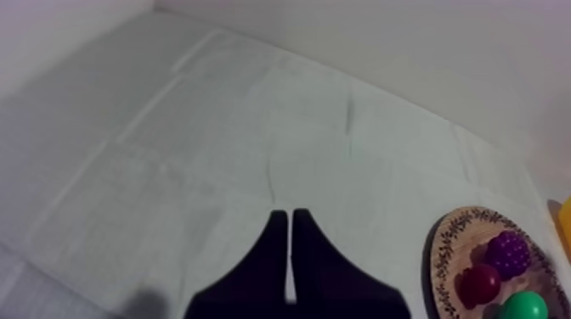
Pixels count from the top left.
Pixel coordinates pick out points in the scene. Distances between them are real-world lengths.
Query: The spot at pixel (283, 77) and the spot at pixel (19, 256): distance? A rough figure will do.
Result: 50 centimetres
Query: Does the camera see the spot at pixel (401, 179) at a greater distance than the spot at pixel (19, 256)?
Result: yes
Query: What's the distance from my viewpoint to the spot at pixel (274, 17)? A rough figure will do.
Result: 63 centimetres
Query: Depth estimate for the spot at pixel (439, 25), please. A rough figure will do.
Result: 55 centimetres
Query: How far does the spot at pixel (121, 53) lie from the point of view of this shot? A rough figure will do.
Result: 51 centimetres
